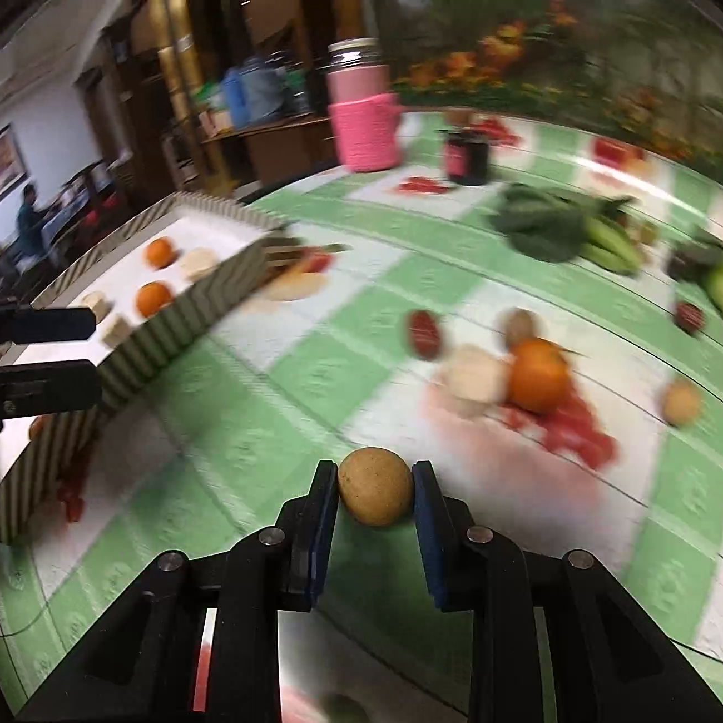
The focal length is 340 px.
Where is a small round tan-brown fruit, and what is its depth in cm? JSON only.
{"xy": [375, 485], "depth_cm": 10.4}
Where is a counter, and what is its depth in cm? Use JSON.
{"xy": [263, 445], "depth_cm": 15.1}
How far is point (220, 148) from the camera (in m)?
1.502
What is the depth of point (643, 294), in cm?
18.6
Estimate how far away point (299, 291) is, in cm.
22.3
